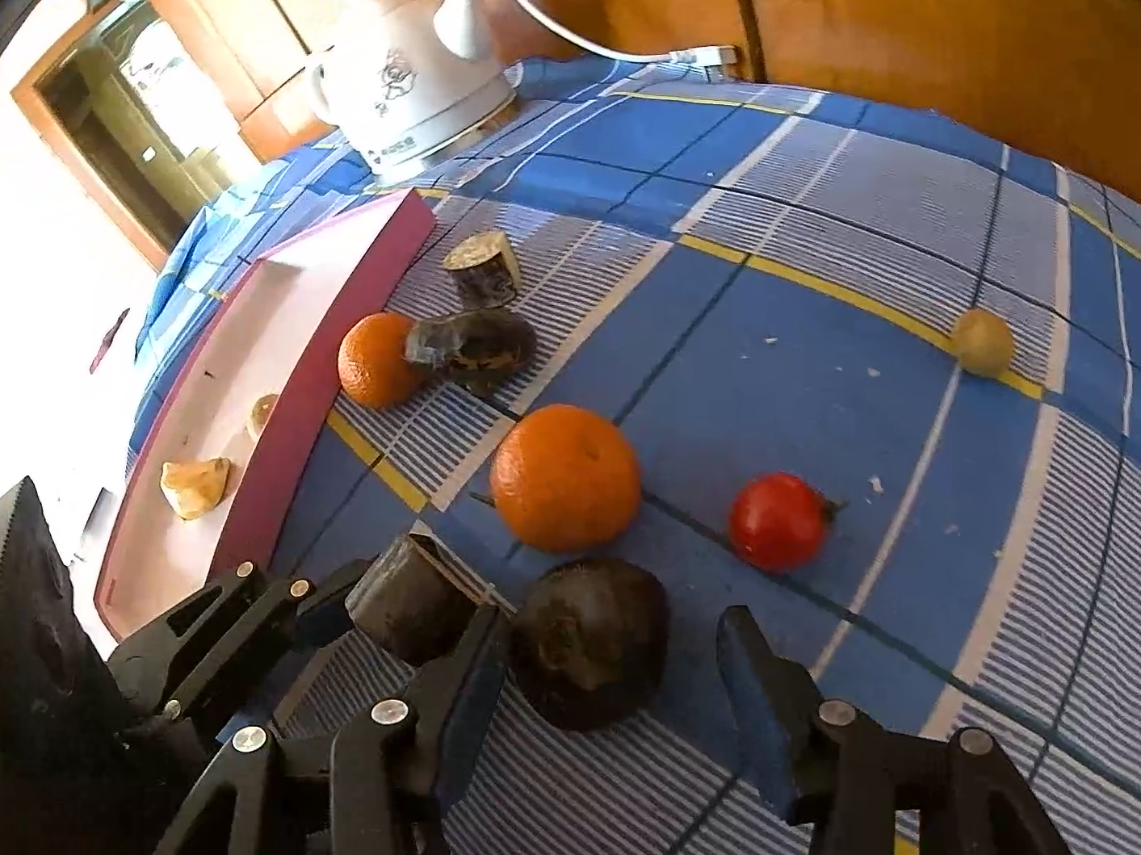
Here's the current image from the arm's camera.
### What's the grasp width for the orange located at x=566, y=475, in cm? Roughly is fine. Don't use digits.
four centimetres

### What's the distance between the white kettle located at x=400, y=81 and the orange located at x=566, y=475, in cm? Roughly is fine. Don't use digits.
thirty-six centimetres

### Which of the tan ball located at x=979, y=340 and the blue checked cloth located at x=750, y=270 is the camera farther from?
the blue checked cloth

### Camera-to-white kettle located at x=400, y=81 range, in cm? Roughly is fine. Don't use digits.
twenty-six centimetres

